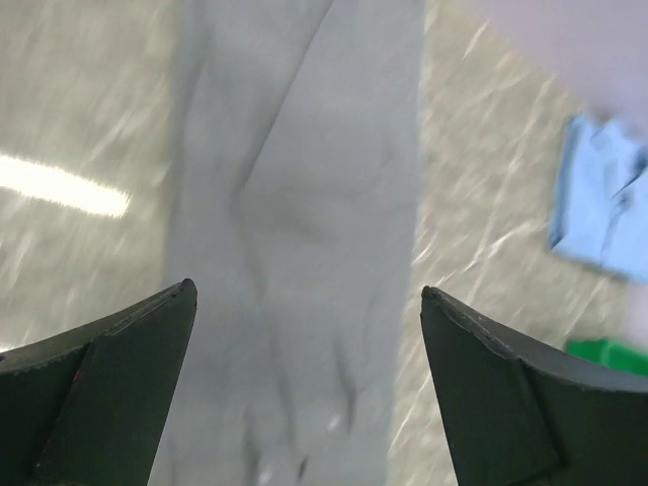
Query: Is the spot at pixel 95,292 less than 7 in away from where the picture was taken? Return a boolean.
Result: False
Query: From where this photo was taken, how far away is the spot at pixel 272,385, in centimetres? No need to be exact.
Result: About 37 cm.
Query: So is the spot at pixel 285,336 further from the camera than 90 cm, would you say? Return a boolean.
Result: False
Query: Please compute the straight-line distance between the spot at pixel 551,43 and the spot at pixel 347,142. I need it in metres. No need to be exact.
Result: Roughly 0.33 m.
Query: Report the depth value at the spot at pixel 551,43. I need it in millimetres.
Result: Roughly 516 mm from the viewpoint.
